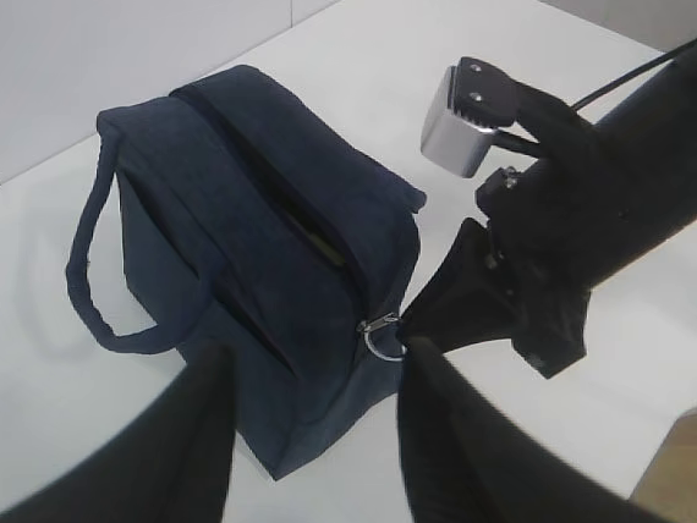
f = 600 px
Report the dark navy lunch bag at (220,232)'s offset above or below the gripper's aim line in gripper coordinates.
down: 1.4 in

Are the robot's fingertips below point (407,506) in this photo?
no

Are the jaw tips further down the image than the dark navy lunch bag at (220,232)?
yes

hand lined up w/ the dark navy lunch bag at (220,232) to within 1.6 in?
no

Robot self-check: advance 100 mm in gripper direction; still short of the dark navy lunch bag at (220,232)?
yes

